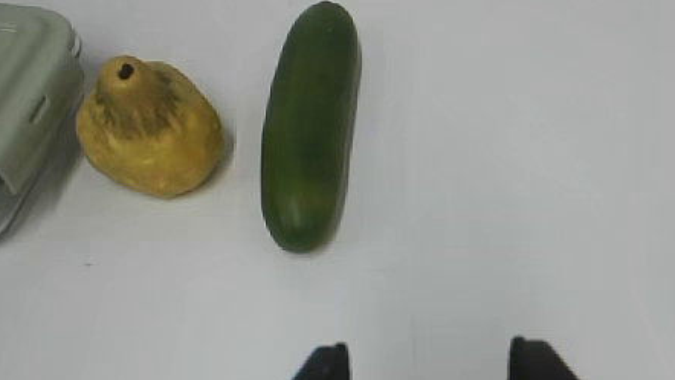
- Give me the width of the cucumber, please.
[A] 19.0cm
[B] 4.9cm
[C] 9.6cm
[D] 37.3cm
- B
- How far does the cucumber @ <312, 106> sit from the pear @ <148, 128>?
[A] 4.1cm
[B] 16.8cm
[C] 8.3cm
- C
